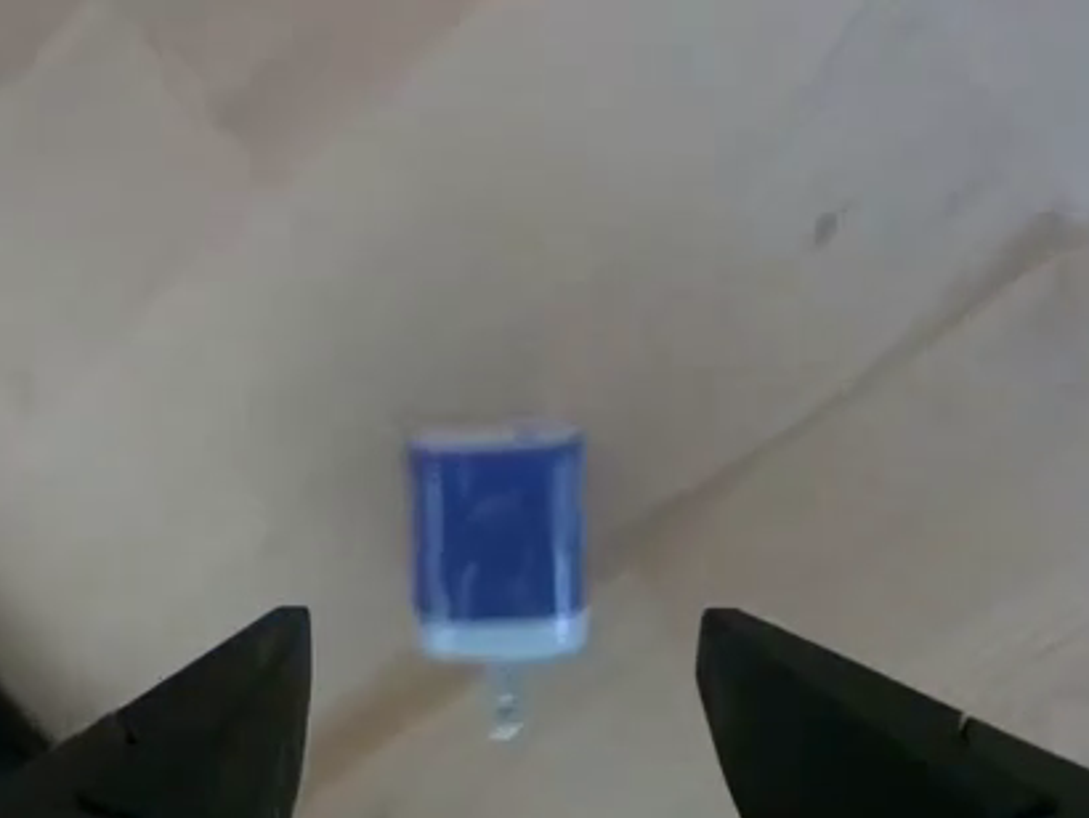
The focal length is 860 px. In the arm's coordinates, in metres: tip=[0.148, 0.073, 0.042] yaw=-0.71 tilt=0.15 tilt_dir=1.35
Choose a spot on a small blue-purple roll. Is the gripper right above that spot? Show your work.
Small blue-purple roll: pixel (498, 476)
Going straight down, the gripper lands at: (501, 576)
Offset right in the image ≈ -0.001 m
Offset up in the image ≈ 0.016 m
Image right, in the arm's axes = (cos(yaw), sin(yaw)) = (cos(-0.71), sin(-0.71)) = (0.758, -0.652)
Image up, in the arm's axes = (-sin(yaw), cos(yaw)) = (0.652, 0.758)
Move = offset right * image right + offset up * image up = -0.001 * (0.758, -0.652) + 0.016 * (0.652, 0.758) = (0.010, 0.013) m
Goal = tip + move = (0.148, 0.073) + (0.010, 0.013) = (0.158, 0.086) m
Distance to move = sqrt(0.010^2 + 0.013^2) = 0.016 m
Lined up (within 0.02 m)? 0.016 < 0.02, so yes
